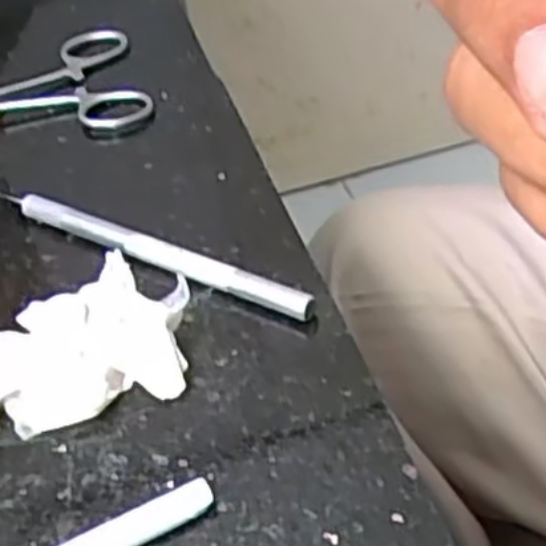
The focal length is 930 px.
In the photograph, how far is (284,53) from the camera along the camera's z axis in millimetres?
1303

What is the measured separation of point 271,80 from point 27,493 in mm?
1142

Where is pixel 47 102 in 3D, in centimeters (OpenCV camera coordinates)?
(-9.0, -6.8, 37.5)

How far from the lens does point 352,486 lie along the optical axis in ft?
0.76

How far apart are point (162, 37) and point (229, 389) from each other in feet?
0.66

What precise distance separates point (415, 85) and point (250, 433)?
121.7cm

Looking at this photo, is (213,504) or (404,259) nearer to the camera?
(213,504)

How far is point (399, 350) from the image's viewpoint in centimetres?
40.3

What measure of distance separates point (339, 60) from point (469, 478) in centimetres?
100.8

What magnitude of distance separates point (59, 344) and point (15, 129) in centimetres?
13.6

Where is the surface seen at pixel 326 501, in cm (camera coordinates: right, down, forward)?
(1.3, 5.7, 23.0)

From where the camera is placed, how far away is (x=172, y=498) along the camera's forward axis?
23.3 centimetres

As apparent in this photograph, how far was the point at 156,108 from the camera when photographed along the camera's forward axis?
36.6 cm

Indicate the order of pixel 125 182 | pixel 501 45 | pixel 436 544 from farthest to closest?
1. pixel 125 182
2. pixel 436 544
3. pixel 501 45

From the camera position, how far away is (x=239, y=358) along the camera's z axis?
0.27 m

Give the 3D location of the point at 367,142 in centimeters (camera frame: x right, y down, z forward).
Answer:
(15.0, -20.7, 146.4)

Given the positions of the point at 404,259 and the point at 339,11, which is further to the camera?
the point at 339,11

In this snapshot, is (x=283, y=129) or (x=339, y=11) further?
(x=283, y=129)

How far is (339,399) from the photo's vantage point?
9.90 inches

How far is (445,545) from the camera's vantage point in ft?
0.71

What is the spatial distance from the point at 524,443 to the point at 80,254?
0.21 meters

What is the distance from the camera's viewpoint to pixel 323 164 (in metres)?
1.47

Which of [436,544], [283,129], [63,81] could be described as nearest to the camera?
[436,544]
